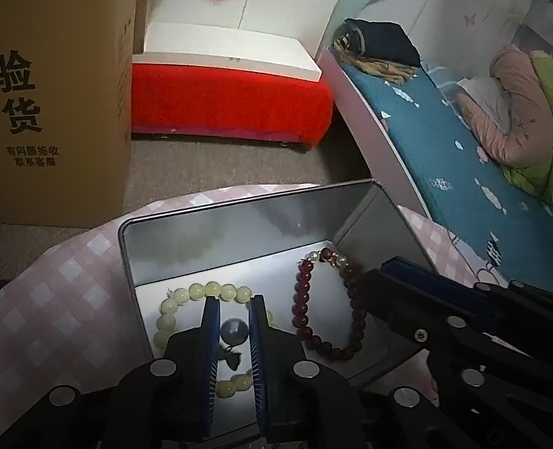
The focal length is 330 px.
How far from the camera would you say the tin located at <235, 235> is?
approximately 6.8 in

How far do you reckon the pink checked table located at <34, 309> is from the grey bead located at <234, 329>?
approximately 4.8 in

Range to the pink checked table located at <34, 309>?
approximately 5.7 in

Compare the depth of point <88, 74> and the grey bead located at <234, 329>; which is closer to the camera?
the grey bead located at <234, 329>

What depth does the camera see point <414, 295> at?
approximately 4.5 in

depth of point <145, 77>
approximately 36.8 in

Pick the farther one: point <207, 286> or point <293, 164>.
point <293, 164>

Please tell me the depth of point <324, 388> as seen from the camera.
approximately 2.9 in

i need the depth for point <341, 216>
approximately 8.2 in

